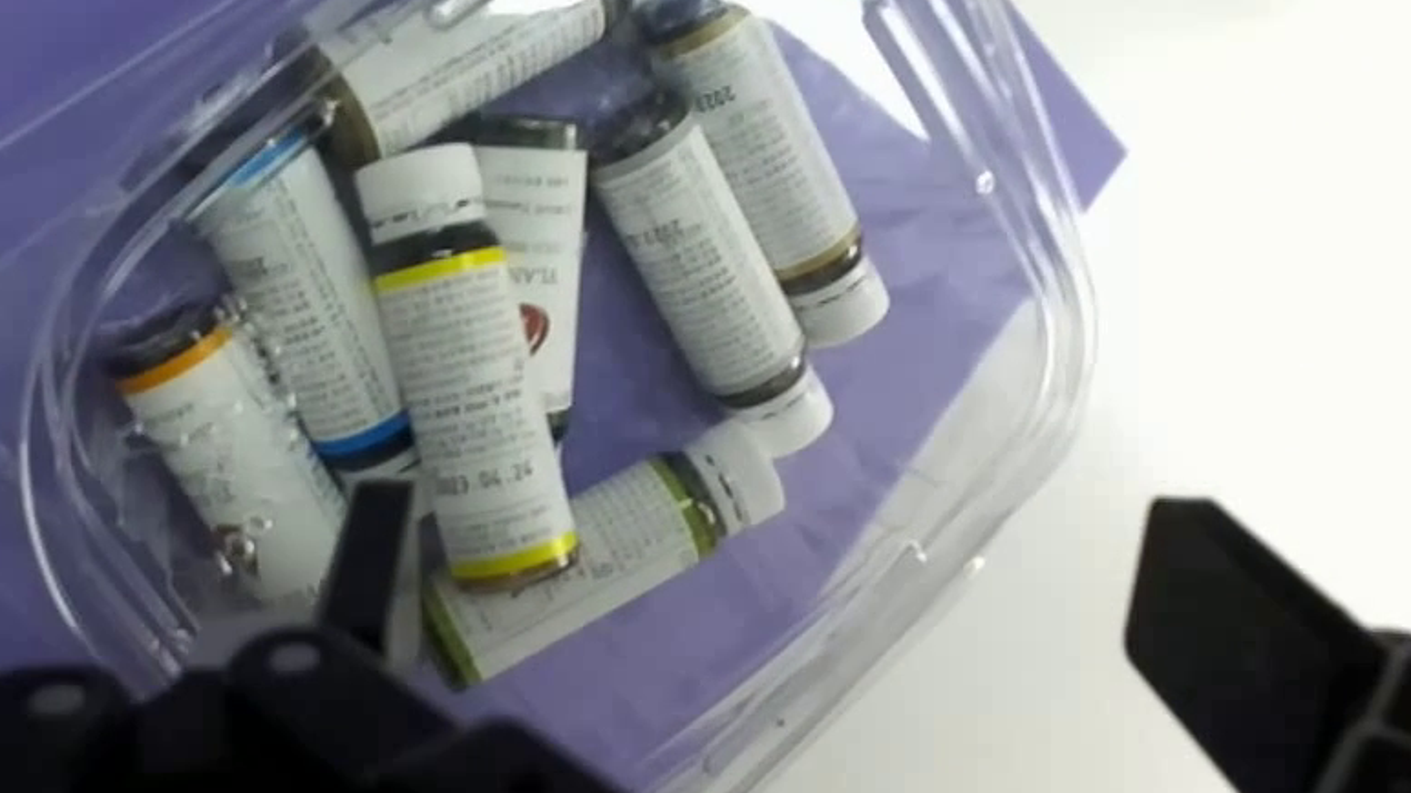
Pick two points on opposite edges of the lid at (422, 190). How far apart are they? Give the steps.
True size ≈ 2.1 cm
Edge pixels: (360, 206), (479, 176)
Size in pixels = √((479 − 360)² + (206 − 176)²) = 123 px
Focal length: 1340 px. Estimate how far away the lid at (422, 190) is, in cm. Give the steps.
Depth = focal length × true size / size in pixels = 1340 × 2.1 / 123 = 22.9 cm
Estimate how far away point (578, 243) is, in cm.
25.4
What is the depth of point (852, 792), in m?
0.336
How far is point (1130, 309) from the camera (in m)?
0.343
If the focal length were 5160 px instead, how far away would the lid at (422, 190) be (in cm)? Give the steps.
Depth = focal length × true size / size in pixels = 5160 × 2.1 / 123 = 88.1 cm
